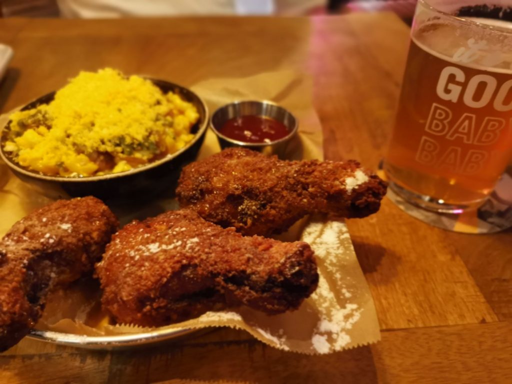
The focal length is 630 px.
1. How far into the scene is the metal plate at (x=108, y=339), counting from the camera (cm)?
Roughly 29.7 cm
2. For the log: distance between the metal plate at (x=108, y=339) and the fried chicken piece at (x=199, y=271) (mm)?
Roughly 53 mm
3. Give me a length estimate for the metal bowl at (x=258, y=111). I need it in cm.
Roughly 6.2 cm
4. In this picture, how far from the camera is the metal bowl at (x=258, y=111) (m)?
Roughly 0.465 m
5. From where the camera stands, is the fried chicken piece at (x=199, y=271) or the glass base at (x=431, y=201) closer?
The fried chicken piece
